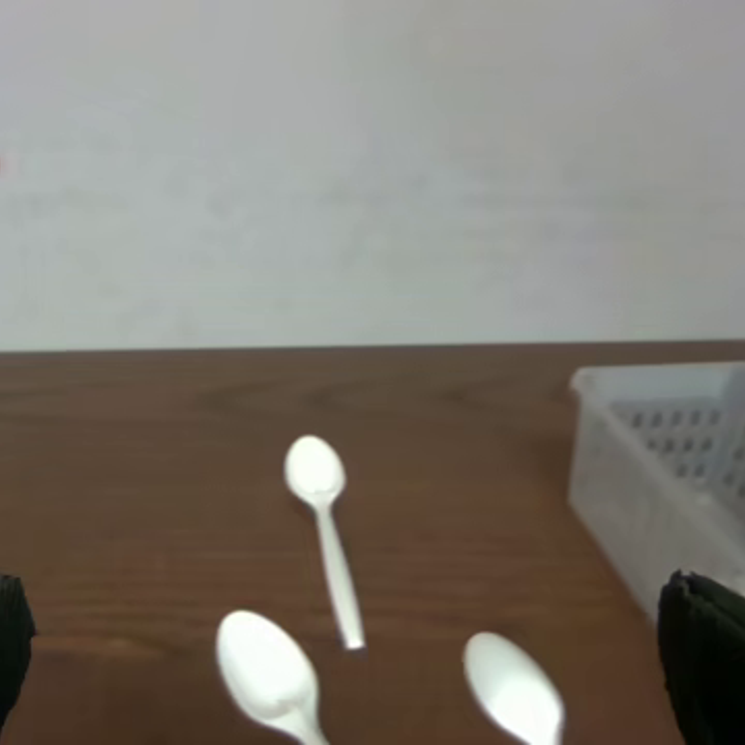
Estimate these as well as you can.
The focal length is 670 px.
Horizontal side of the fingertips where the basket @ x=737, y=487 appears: right
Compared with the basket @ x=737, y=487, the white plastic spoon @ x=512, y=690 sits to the left in the photo.
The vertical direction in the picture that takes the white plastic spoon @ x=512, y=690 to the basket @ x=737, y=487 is up.
